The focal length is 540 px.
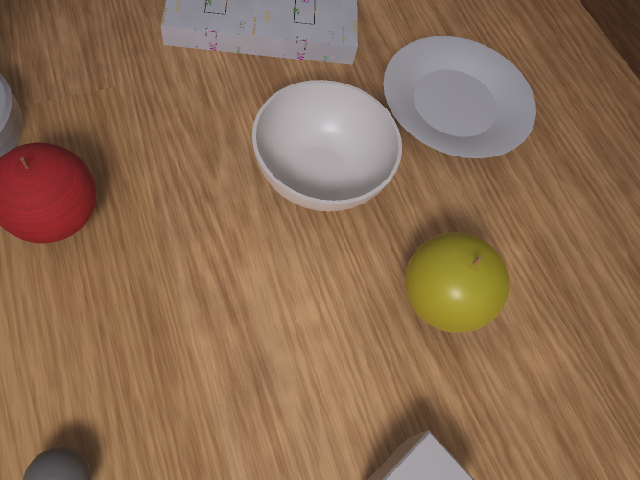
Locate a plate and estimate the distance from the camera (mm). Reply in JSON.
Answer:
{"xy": [460, 97], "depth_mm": 539}

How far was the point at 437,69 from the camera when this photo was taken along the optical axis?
0.551 metres

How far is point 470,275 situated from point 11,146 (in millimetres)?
382

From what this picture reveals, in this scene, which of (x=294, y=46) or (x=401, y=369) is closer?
(x=401, y=369)

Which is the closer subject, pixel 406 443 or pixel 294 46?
pixel 406 443

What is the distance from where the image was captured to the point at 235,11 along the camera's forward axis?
0.521 m

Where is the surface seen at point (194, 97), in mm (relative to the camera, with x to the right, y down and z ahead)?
(-118, -134, 498)

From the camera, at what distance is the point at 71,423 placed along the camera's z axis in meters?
0.361

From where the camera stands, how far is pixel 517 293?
456mm

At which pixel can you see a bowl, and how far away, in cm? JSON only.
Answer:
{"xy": [326, 145], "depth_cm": 49.0}

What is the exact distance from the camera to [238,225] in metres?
0.447

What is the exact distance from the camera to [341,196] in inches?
18.39

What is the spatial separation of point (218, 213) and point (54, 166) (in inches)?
5.21

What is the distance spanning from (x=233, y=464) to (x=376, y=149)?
0.279 m

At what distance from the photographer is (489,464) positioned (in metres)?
0.392

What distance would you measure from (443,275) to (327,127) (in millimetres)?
185

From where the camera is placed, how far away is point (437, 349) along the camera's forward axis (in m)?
0.424

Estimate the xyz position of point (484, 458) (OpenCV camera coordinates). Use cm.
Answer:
(11.7, 15.7, 39.3)
